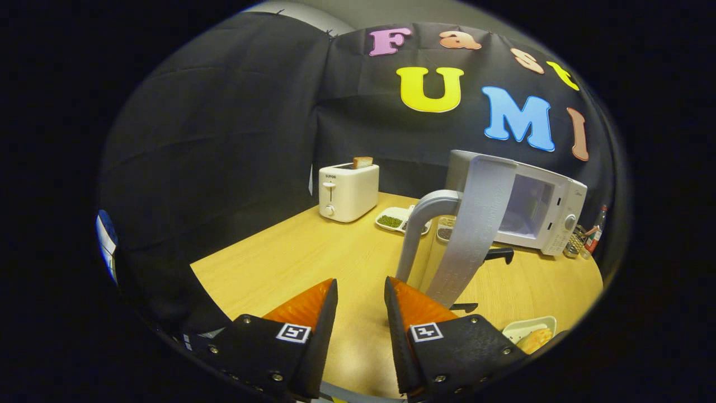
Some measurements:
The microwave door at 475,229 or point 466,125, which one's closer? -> The microwave door at 475,229, I think.
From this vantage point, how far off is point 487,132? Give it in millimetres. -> Looks like 569 millimeters.
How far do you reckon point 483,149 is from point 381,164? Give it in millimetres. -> They're about 472 millimeters apart.
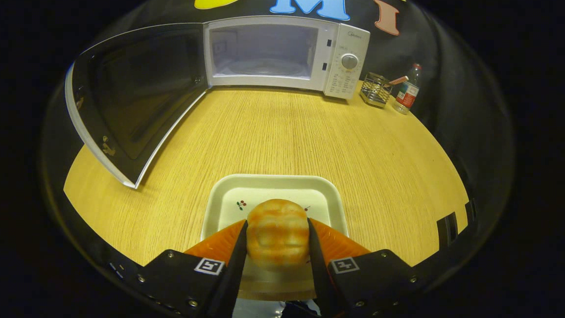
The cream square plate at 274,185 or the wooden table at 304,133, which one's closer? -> The cream square plate, I think.
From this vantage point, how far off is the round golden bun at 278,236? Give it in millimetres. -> Looks like 105 millimeters.
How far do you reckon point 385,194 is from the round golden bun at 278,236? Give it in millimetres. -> They're about 178 millimeters apart.
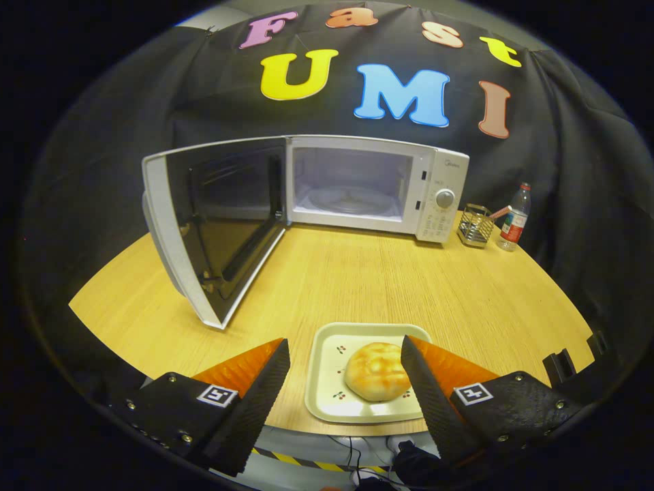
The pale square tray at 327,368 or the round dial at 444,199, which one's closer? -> The pale square tray, I think.
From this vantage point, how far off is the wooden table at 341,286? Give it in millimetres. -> Looks like 344 millimeters.
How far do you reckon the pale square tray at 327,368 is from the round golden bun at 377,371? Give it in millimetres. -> They're about 73 millimeters apart.
